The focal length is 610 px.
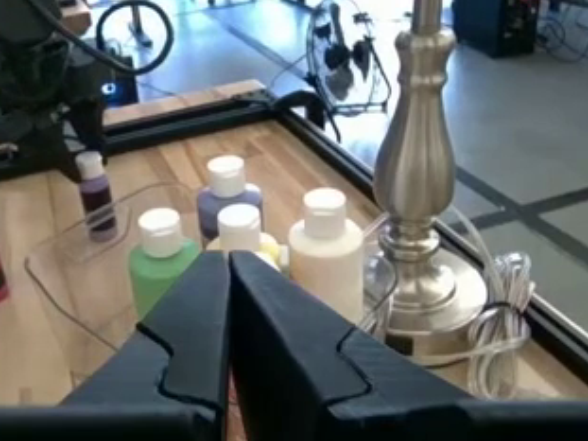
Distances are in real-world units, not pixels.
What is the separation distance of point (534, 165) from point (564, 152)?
18.0 centimetres

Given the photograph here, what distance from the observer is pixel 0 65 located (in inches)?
20.72

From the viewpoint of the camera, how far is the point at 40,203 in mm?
743

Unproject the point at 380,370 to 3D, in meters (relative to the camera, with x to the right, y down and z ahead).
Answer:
(0.009, 0.016, 0.069)

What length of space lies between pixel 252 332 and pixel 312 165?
2.355 ft

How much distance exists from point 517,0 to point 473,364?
10.437 feet

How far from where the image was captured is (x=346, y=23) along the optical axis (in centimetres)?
274.2

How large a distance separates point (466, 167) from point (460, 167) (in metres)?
0.020

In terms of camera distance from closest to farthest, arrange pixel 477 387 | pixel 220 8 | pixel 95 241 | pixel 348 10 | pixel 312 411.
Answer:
pixel 312 411, pixel 477 387, pixel 95 241, pixel 348 10, pixel 220 8

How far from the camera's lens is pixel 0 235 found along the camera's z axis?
2.237 feet

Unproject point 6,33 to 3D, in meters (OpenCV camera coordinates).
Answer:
(-0.252, -0.165, 0.499)

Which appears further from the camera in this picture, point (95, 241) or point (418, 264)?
point (95, 241)

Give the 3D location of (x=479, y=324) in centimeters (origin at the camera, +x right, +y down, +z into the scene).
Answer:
(13.4, 7.6, 49.8)

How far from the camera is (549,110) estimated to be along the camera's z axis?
291.8 cm

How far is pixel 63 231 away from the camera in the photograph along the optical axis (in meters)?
0.685

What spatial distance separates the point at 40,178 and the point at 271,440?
80.0 centimetres

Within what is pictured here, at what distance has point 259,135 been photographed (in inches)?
34.93

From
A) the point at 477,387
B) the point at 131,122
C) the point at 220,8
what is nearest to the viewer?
the point at 477,387

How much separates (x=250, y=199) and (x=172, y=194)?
1.025 ft

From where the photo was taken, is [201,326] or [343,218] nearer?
[201,326]

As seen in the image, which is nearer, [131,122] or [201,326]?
[201,326]

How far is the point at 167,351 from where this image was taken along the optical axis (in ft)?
0.226

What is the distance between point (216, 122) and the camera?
2.969 feet
